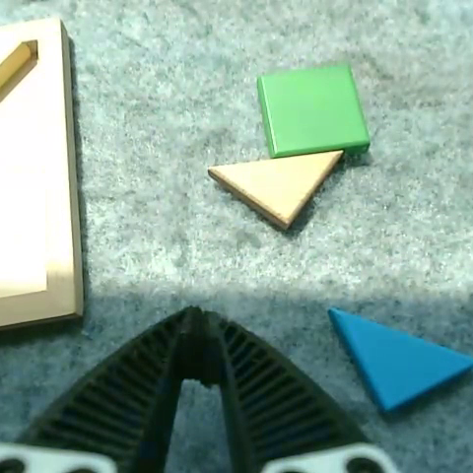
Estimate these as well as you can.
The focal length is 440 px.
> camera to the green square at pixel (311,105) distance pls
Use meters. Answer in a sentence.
The depth of the green square at pixel (311,105) is 0.16m.
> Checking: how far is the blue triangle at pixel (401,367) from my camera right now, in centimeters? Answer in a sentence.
The camera sees the blue triangle at pixel (401,367) at a depth of 14cm.
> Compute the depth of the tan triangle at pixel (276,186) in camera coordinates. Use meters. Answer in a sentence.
Relative to the camera, the tan triangle at pixel (276,186) sits at a depth of 0.15m.
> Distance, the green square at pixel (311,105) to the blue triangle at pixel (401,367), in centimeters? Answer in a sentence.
The 3D distance between the green square at pixel (311,105) and the blue triangle at pixel (401,367) comes to 9cm.
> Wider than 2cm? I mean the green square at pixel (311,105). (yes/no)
Yes
